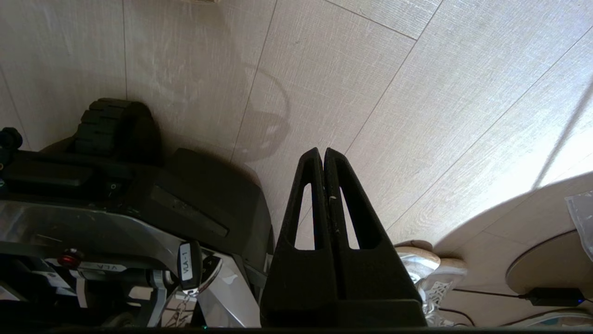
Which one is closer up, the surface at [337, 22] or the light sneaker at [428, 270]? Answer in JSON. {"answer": "surface at [337, 22]"}
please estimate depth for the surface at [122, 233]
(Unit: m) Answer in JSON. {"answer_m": 0.352}
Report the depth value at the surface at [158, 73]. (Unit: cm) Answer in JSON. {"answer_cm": 47.9}
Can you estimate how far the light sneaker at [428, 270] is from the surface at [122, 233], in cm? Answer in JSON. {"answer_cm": 65.8}
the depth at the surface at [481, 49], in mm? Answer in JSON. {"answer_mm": 421}
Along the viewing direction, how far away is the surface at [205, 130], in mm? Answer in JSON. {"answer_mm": 551}
